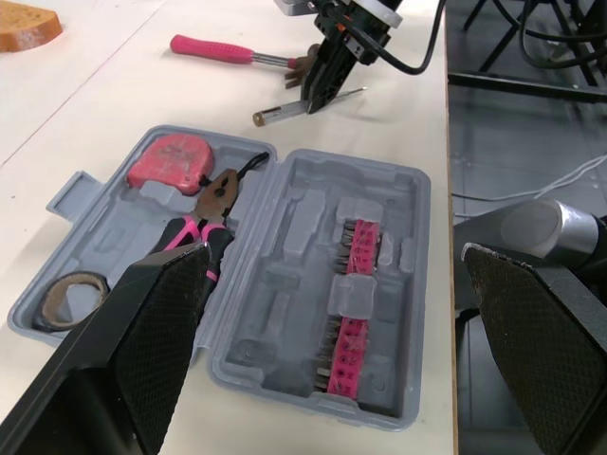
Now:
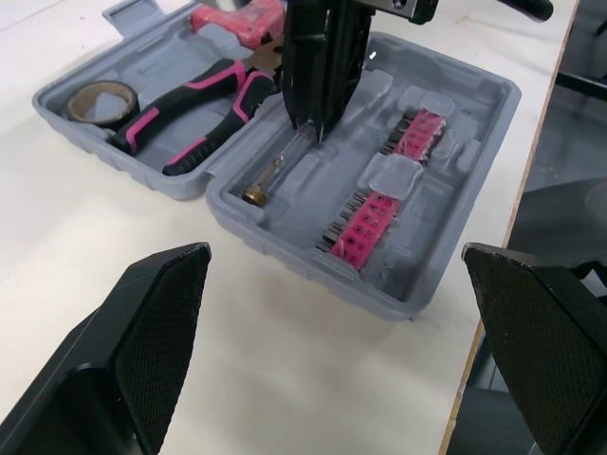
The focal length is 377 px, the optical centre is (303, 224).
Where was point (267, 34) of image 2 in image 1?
[203, 176]
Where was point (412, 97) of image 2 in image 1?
[346, 209]
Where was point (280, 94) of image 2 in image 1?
[235, 242]
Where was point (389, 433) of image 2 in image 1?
out of view
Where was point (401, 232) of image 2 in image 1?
[376, 345]
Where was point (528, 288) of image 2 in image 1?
on the gripper
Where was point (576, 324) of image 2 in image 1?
on the gripper
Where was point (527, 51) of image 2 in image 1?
[421, 124]
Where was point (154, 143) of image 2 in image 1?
hidden
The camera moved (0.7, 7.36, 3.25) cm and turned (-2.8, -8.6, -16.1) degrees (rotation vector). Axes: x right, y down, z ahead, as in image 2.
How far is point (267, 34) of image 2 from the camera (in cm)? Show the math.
Match in image 1: (203, 176)
Lens distortion: small
Without the rotation = (203, 176) rotated by (2.8, 8.6, 16.1) degrees = (280, 141)
Disparity in y = 141 − 34 = 107 px
Pixels from centre = 141 − 224 = -83 px
Depth = (focal length × move down − pixels from centre × move ahead) / disparity = (377 × 7.36 − (-83) × 3.25) / 107 = (2774.72 − (-269.75)) / 107 = 3044.47 / 107 = 28.5 cm
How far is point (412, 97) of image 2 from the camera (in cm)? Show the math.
Match in image 1: (346, 209)
Lens distortion: small
Without the rotation = (346, 209) rotated by (2.8, 8.6, 16.1) degrees = (409, 211)
Disparity in y = 211 − 97 = 114 px
Pixels from centre = 211 − 224 = -13 px
Depth = (focal length × move down − pixels from centre × move ahead) / disparity = (377 × 7.36 − (-13) × 3.25) / 114 = (2774.72 − (-42.25)) / 114 = 2816.97 / 114 = 24.7 cm
